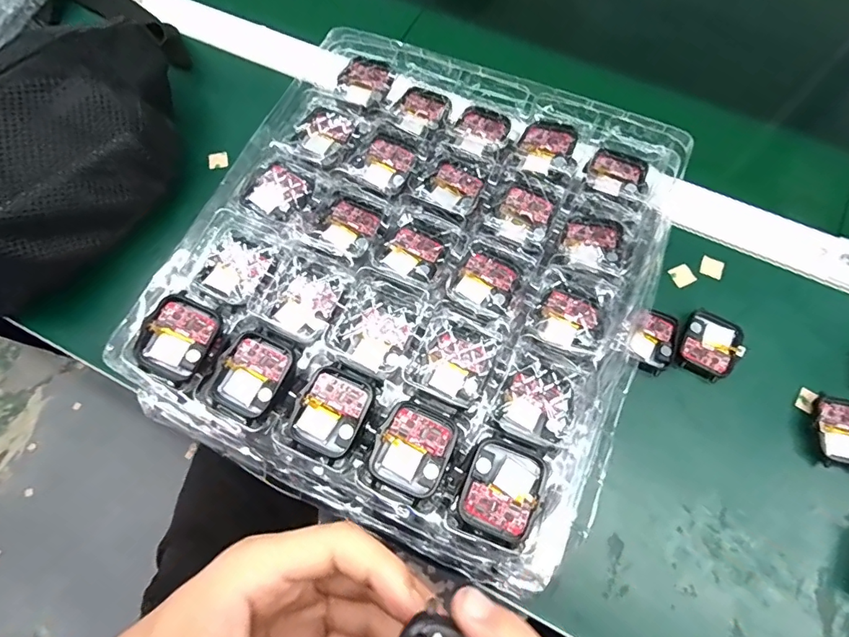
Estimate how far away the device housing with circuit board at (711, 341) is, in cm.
33.2
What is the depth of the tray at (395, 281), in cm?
29.3
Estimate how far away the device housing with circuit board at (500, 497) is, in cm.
23.2
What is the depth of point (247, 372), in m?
0.26
